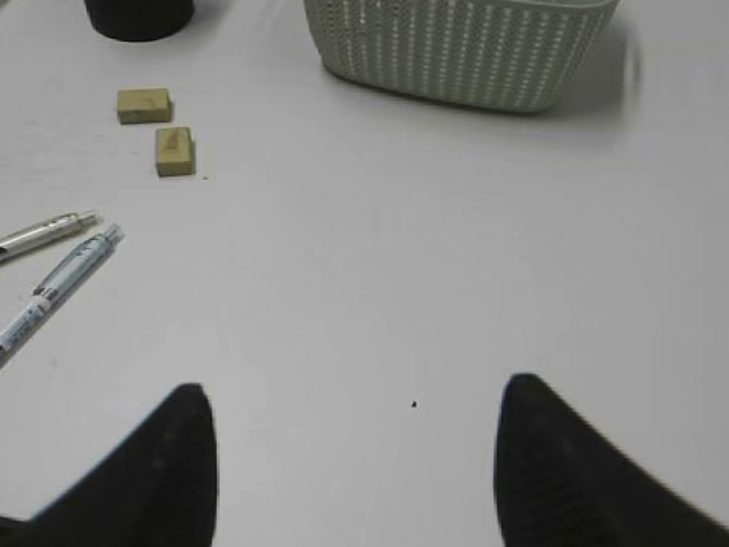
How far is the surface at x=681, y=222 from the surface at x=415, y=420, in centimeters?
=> about 21.0 cm
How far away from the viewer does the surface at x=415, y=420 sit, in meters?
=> about 0.368 m
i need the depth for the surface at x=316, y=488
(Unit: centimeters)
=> about 34.7 cm
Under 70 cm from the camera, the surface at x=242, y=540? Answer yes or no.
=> yes
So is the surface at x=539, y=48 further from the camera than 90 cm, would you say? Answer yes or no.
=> no
